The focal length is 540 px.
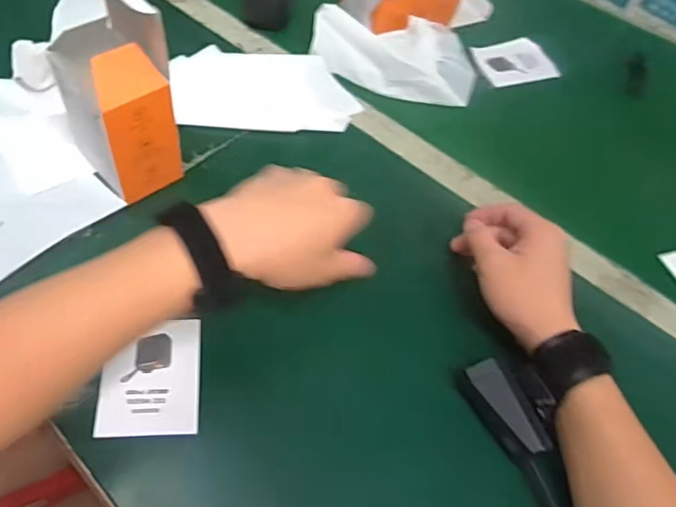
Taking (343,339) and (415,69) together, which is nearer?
(343,339)

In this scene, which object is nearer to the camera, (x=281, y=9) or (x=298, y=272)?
(x=298, y=272)

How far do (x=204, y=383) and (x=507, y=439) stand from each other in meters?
0.231

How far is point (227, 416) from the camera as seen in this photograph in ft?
1.438

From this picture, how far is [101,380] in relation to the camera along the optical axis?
1.272 feet

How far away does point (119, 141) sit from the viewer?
421 mm

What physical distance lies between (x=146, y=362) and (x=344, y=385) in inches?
6.05

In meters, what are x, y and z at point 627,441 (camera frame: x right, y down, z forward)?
(0.178, 0.116, 0.366)

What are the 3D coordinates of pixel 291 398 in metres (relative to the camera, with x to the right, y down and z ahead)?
(-0.039, 0.117, 0.441)

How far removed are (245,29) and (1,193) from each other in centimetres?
35.5

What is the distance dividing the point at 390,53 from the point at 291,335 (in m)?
0.349

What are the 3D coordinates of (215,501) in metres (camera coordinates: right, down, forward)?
(-0.096, 0.191, 0.418)

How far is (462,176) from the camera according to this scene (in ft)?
1.865

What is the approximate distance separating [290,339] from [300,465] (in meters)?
0.097

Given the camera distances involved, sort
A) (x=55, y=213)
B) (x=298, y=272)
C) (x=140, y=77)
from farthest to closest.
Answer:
(x=55, y=213)
(x=140, y=77)
(x=298, y=272)

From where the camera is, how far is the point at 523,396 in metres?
0.398

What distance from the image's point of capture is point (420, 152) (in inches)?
22.95

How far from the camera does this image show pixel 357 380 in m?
0.432

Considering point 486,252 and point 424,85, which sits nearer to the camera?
point 486,252

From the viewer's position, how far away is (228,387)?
443 millimetres

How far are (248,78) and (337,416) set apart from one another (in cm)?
38.6

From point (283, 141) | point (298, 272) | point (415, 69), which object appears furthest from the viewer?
point (415, 69)

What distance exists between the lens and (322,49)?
0.633 meters
